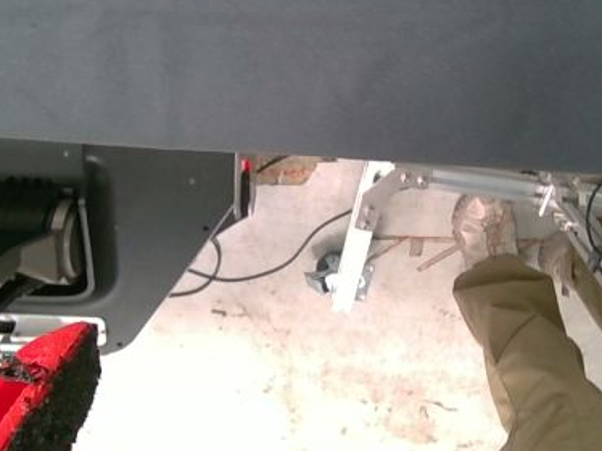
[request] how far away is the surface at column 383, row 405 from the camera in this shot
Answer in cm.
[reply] Approx. 155.1 cm
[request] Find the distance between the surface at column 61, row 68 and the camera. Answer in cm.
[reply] Approx. 22.9 cm
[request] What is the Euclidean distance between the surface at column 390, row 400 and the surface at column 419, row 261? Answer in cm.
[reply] Approx. 40.9 cm
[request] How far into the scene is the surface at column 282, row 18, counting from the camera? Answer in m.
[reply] Approx. 0.218 m
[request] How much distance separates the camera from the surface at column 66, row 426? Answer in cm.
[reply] Approx. 8.7 cm
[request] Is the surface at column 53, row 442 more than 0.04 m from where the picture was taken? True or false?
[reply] True
